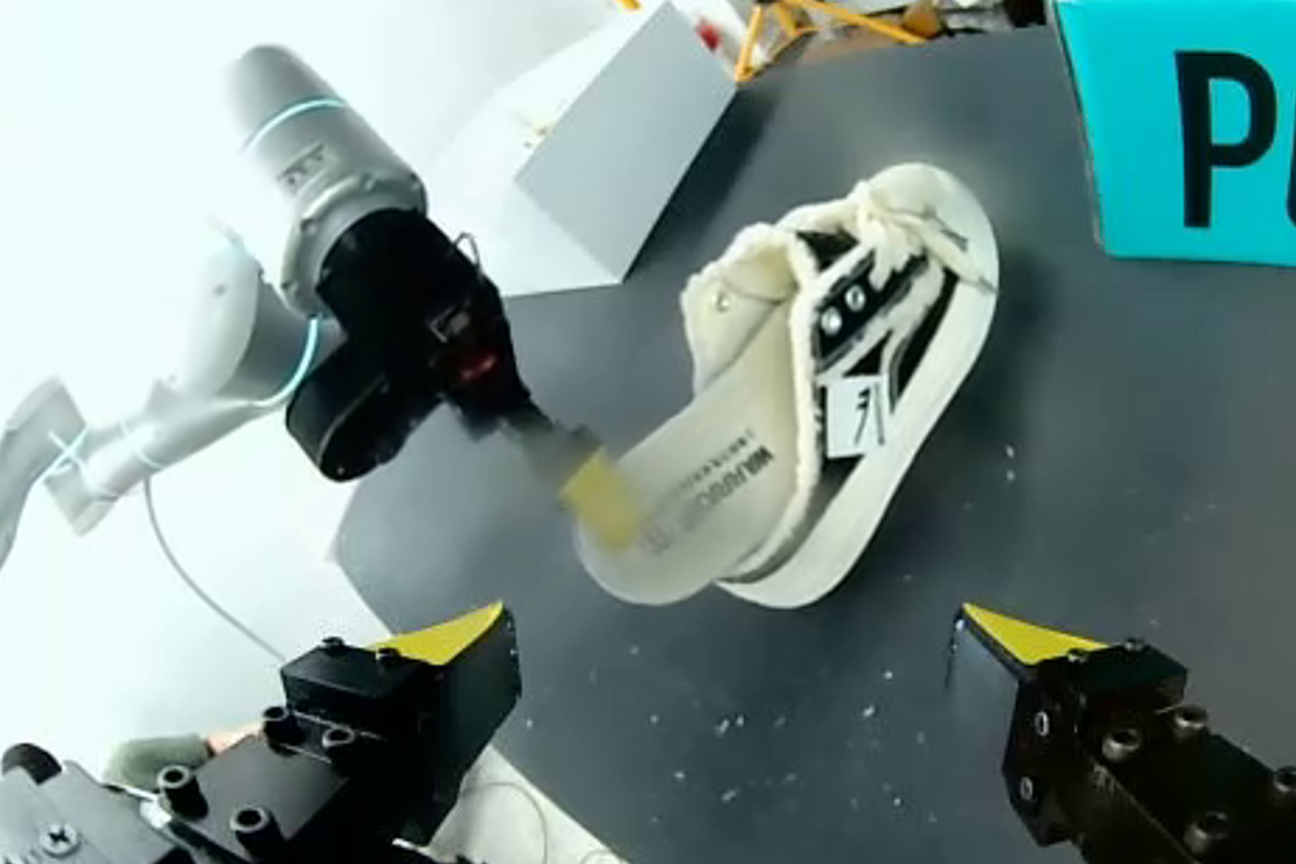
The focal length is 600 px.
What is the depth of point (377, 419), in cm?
21.8
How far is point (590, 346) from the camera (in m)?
0.494
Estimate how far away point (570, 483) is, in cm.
22.7
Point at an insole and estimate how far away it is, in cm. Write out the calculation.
Pixel: (713, 475)
Edges: (671, 422), (771, 528)
Apparent span = sqrt((771 - 671)^2 + (528 - 422)^2) = 146 px
True span: about 6.3 cm
Depth = focal length * true span / apparent span = 600 * 6.3 / 146 = 25.9 cm
